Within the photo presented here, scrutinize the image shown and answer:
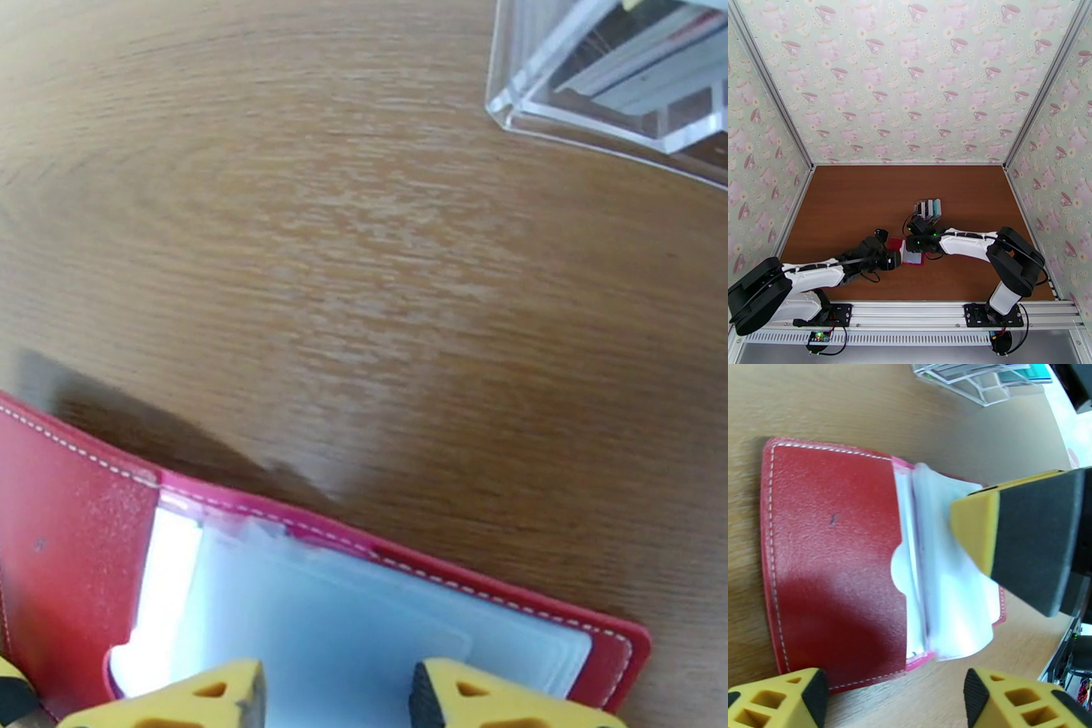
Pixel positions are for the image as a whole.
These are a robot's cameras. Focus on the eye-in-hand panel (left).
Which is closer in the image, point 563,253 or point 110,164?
point 563,253

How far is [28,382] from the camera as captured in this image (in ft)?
0.402

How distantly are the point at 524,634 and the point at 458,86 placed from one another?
102mm

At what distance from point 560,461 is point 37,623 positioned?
135mm

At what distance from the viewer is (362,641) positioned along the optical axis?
0.087m

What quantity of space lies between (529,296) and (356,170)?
0.040 meters

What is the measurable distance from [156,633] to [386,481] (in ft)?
0.195

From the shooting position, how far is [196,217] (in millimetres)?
109

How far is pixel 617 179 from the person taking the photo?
8.7 centimetres

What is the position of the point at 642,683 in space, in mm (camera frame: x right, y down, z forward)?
(58, 64, 85)

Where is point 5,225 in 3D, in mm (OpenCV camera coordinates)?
(-102, -42, 126)

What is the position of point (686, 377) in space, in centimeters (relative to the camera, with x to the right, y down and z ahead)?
(5.8, 0.2, 8.5)

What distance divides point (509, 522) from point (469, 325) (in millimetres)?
36

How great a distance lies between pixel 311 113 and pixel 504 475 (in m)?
0.080

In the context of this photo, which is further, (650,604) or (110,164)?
(110,164)

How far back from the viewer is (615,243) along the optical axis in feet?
0.289

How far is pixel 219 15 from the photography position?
0.354ft

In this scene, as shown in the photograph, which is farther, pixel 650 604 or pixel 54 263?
pixel 54 263

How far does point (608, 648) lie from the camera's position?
0.083 metres

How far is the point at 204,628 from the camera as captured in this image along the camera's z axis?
94 millimetres

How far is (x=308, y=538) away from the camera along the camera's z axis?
9.0 centimetres
